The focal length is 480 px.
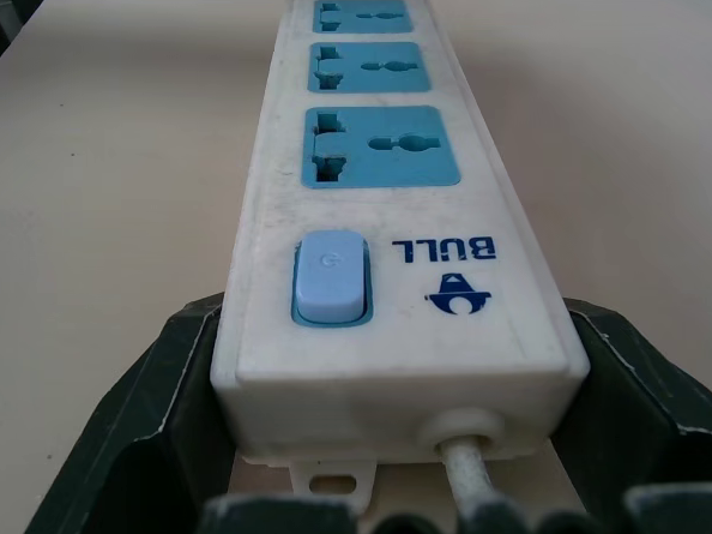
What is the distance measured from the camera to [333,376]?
0.065 meters

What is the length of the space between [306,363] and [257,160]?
5.4 centimetres

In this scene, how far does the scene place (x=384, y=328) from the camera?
70 mm

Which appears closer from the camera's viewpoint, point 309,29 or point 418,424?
point 418,424

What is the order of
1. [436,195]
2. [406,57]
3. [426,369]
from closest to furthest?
[426,369]
[436,195]
[406,57]

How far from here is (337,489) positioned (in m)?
0.090

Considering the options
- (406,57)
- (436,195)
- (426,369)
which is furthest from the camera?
(406,57)

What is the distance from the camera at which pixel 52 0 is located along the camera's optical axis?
0.265 metres

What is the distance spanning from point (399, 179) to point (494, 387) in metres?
0.045

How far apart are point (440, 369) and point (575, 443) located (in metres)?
0.028

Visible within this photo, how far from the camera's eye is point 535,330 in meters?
0.070

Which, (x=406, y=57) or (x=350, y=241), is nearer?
(x=350, y=241)

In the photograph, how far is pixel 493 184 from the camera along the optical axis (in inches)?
3.70

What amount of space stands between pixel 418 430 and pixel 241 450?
2.9 centimetres

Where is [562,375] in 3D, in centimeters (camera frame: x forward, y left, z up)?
(6.7, -2.9, -1.5)

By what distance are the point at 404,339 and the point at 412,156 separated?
1.86 inches

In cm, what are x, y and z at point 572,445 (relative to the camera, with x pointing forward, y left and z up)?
(7.5, -3.4, -2.8)

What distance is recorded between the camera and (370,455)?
0.079 meters

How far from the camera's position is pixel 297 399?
0.067 m

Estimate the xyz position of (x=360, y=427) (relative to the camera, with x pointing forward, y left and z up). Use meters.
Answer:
(0.073, -0.001, -0.025)

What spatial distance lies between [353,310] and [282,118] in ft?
0.207

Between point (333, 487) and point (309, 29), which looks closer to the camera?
point (333, 487)

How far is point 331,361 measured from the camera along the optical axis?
6.6cm
